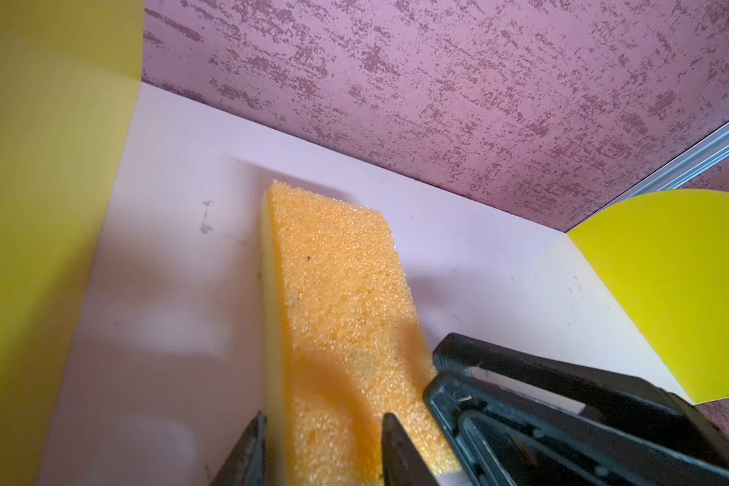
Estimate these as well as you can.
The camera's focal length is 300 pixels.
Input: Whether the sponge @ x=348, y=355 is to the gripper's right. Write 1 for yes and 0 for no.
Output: 1
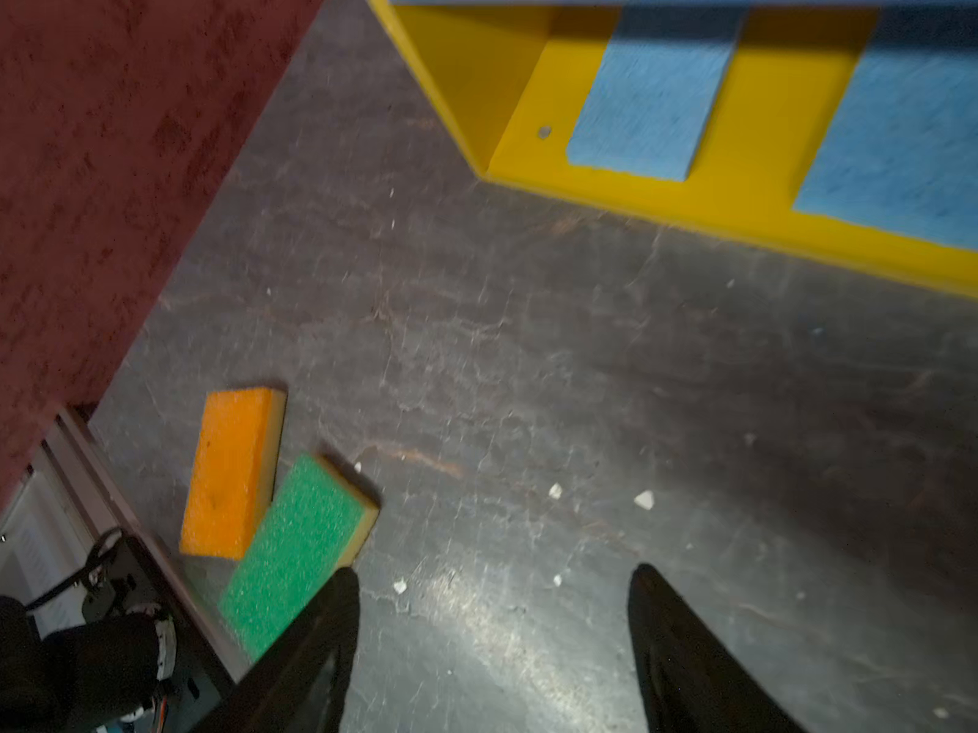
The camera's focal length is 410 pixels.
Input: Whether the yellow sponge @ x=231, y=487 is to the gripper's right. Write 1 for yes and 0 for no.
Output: 0
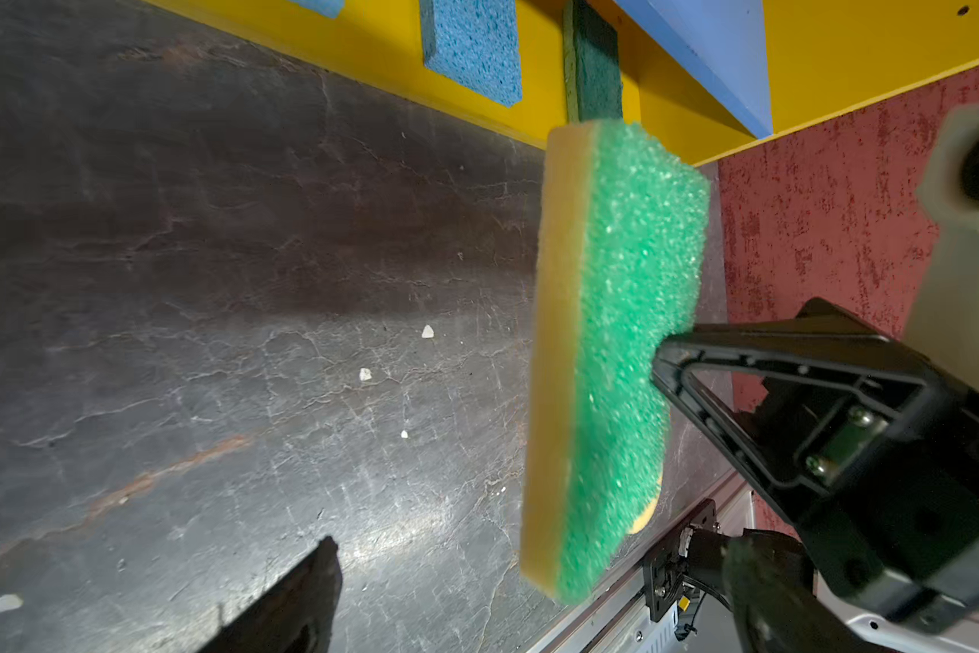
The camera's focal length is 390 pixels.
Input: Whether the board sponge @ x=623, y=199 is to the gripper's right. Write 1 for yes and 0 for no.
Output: 1
